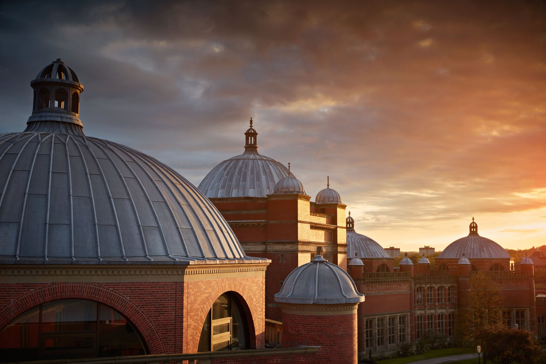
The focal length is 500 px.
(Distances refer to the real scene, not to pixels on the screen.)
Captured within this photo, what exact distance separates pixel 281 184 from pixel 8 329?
95.3 feet

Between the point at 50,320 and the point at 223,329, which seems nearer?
the point at 50,320

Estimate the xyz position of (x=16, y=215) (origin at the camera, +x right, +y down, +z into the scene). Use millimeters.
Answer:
(-7532, 988, 14602)

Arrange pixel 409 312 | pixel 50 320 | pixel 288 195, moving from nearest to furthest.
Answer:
pixel 50 320, pixel 288 195, pixel 409 312

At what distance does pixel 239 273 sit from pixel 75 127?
9.46 m

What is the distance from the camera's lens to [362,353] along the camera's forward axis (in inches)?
1747

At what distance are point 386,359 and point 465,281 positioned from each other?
16.3 metres

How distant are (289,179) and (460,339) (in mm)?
28036

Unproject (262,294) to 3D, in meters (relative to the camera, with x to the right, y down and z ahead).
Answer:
(-0.39, 4.38, 19.45)

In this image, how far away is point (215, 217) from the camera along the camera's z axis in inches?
762

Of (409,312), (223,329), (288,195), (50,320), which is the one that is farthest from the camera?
(409,312)

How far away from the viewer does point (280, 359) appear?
1608 cm

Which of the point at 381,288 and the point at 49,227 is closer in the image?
the point at 49,227

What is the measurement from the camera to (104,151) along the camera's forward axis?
723 inches

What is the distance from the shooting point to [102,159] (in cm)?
1762

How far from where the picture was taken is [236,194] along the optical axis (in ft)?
150

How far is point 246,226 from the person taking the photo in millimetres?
42000

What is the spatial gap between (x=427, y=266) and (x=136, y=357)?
50566 mm

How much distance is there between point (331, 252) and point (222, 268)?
98.4ft

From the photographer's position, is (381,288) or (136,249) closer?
(136,249)

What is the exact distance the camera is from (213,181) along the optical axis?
158ft

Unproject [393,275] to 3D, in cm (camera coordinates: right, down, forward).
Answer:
(1180, 913, 4869)

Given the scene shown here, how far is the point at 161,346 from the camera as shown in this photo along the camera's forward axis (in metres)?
14.6
